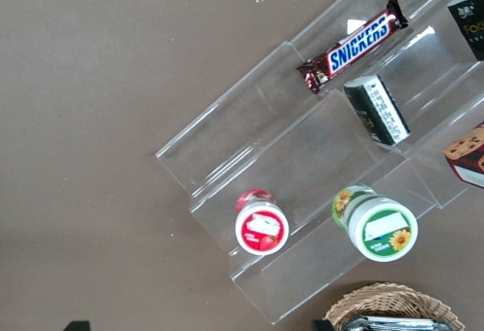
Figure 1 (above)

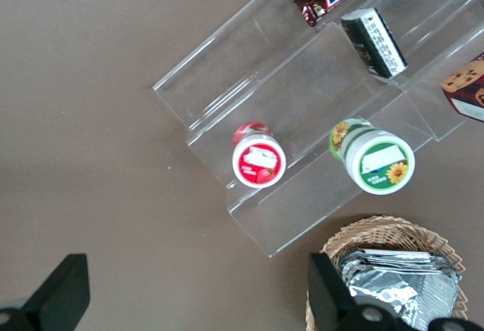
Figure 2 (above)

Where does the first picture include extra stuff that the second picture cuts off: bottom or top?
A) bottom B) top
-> B)
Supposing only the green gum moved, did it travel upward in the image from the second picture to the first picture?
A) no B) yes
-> A)
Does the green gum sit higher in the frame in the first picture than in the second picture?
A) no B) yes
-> A)
